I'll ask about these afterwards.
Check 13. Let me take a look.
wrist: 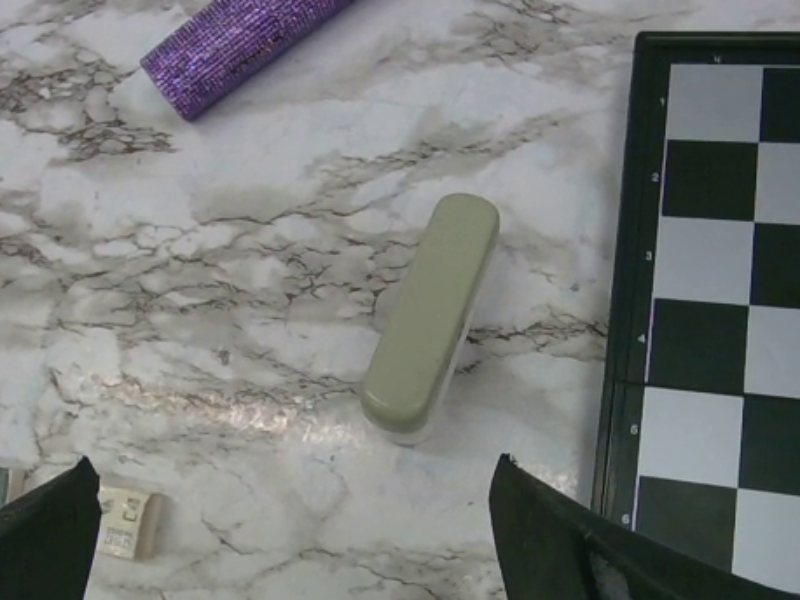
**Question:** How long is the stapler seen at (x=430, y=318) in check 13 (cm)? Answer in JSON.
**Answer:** {"estimate_cm": 10.5}

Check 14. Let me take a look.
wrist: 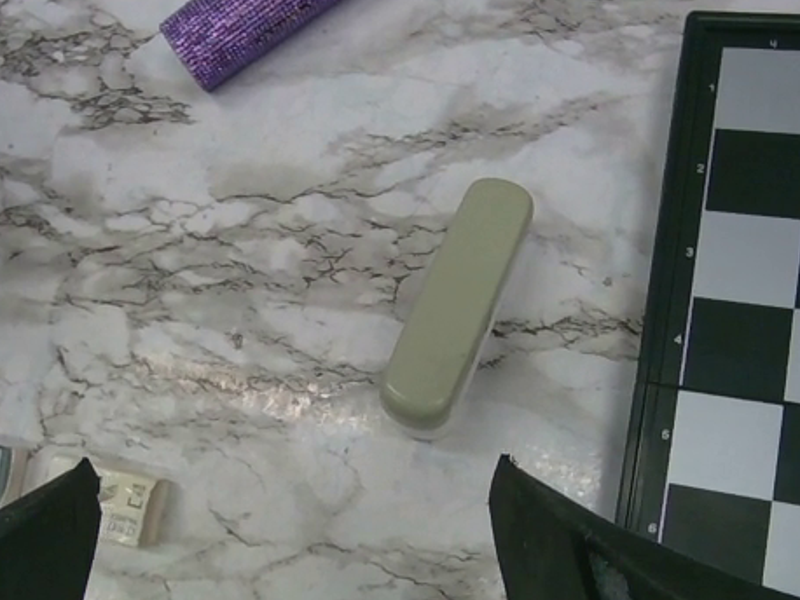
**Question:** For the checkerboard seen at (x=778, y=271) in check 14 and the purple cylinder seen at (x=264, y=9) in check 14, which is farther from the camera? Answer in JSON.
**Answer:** {"estimate": "purple cylinder"}

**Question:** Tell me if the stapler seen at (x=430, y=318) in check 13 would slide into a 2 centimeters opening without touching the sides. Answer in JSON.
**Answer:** {"estimate": false}

